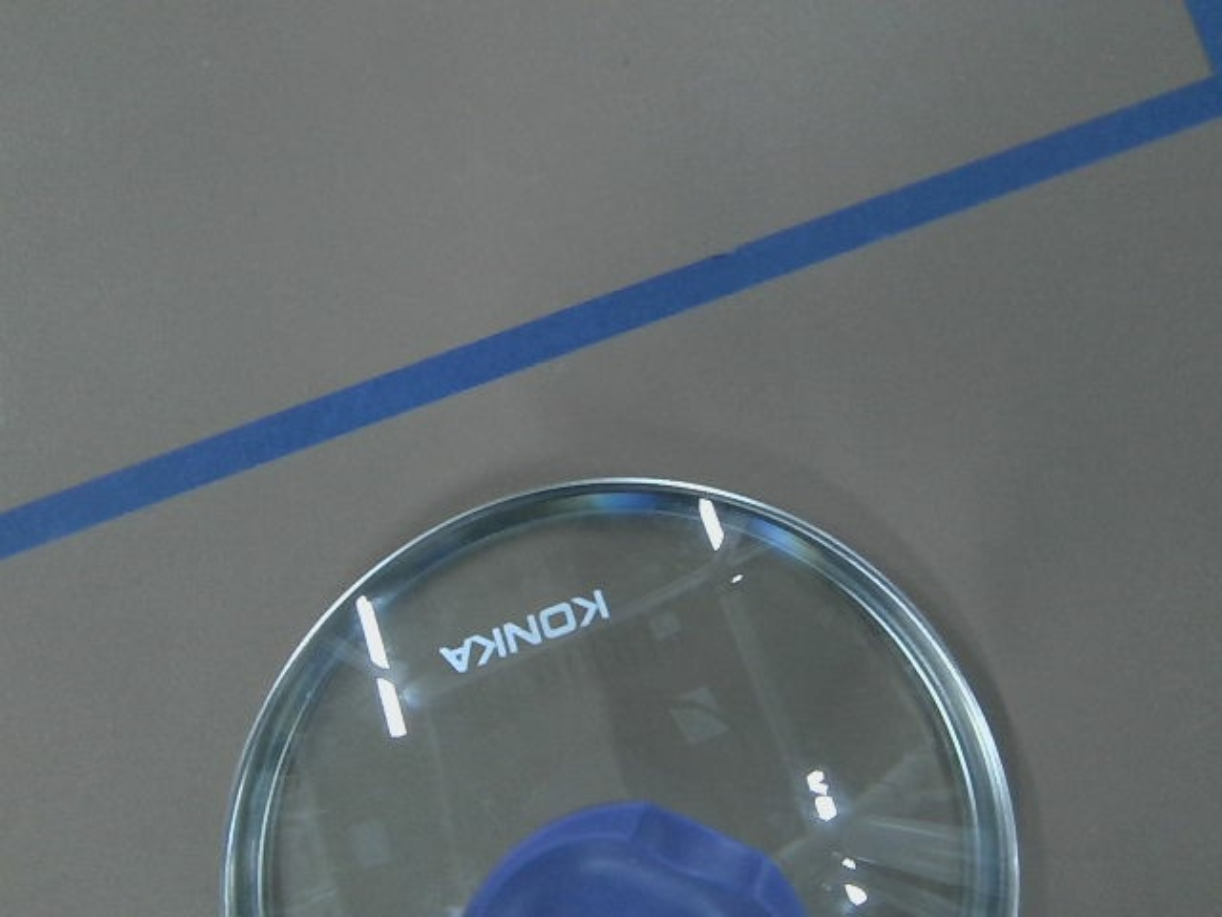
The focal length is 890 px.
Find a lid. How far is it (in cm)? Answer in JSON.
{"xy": [642, 698], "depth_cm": 20.7}
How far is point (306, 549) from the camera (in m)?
0.206
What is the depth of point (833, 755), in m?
0.206
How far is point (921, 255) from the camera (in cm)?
21.2
